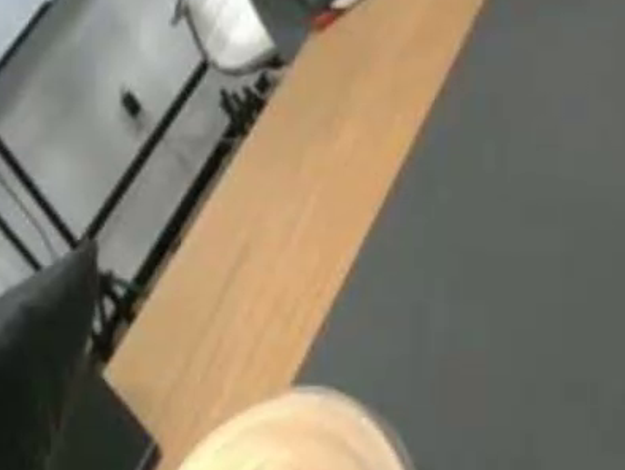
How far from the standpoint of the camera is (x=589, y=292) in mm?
314

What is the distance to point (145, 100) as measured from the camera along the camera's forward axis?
3227 mm

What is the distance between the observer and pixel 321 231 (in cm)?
49.5

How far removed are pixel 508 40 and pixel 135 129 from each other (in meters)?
2.862

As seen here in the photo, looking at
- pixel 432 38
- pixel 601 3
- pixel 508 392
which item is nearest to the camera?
pixel 508 392

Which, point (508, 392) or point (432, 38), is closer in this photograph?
point (508, 392)

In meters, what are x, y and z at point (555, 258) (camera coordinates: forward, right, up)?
(0.337, 0.107, -0.008)

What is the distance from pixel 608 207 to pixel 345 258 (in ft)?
0.539

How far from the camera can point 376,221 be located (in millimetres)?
453

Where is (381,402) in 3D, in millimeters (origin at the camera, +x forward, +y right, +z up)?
(357, 32, -59)

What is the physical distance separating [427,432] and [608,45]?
0.627 feet

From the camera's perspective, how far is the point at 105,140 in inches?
122.99

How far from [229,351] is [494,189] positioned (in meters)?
0.182

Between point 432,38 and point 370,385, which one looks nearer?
point 370,385

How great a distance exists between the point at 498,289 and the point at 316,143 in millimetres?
251

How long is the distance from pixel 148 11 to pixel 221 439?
3087mm

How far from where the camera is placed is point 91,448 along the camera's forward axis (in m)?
0.404

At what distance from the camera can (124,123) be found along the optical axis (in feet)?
10.402

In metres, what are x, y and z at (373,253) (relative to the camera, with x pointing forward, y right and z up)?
(0.437, 0.035, -0.008)

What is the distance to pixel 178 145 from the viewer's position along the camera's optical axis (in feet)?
10.422

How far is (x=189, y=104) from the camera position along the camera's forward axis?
3.226 metres

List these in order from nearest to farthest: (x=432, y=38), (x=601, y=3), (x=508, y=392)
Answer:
(x=508, y=392) < (x=601, y=3) < (x=432, y=38)
